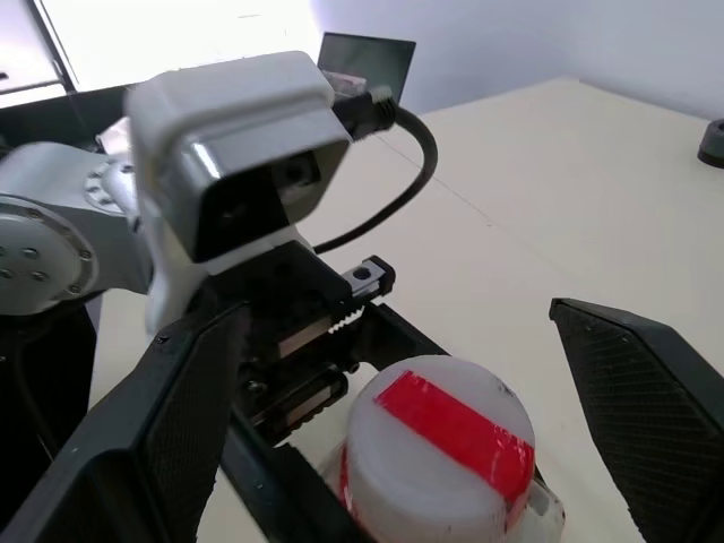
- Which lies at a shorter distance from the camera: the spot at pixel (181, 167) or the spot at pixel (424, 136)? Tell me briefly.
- Going with the spot at pixel (181, 167).
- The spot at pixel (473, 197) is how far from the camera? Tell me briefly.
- Somewhere near 0.515 meters.
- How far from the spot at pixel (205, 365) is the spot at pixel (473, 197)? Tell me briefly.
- Somewhere around 0.477 meters.
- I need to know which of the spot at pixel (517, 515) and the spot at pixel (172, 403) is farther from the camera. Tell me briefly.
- The spot at pixel (517, 515) is deeper.
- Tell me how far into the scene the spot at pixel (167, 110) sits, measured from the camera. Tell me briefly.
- The spot at pixel (167, 110) sits about 0.091 meters away.
